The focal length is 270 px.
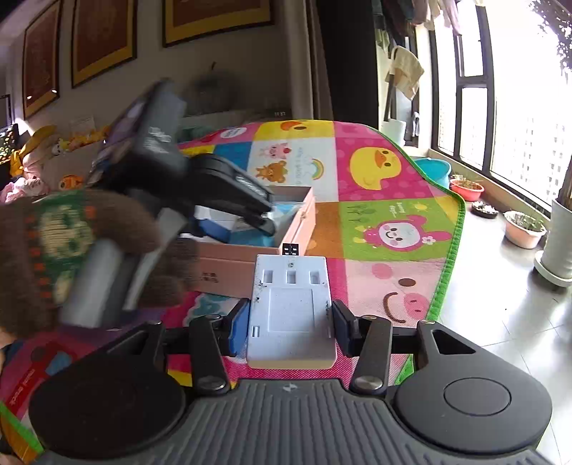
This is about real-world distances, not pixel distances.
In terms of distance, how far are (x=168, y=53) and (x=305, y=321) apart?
5.877 ft

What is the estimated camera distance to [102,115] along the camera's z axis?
4.597ft

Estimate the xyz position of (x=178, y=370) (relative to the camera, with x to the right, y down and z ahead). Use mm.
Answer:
(-99, 114, 203)

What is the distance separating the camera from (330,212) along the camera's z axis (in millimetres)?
485

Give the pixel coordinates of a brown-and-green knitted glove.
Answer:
(68, 246)

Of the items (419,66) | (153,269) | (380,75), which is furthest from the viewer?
(419,66)

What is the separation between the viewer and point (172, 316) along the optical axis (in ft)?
0.87

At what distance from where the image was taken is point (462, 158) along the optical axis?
8.411 ft

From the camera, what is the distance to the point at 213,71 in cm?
125.7

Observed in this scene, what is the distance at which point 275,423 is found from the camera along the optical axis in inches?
1.73

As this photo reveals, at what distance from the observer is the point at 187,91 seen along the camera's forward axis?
1254mm

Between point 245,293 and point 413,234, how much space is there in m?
0.28

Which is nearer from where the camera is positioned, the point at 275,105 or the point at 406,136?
the point at 275,105

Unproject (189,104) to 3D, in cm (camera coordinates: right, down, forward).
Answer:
(-55.9, -76.2, 126.2)

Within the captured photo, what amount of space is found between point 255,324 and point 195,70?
64.49 inches

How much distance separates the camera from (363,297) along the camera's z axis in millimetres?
283

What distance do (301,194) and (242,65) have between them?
4.125 feet

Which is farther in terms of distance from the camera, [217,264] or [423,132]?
[423,132]
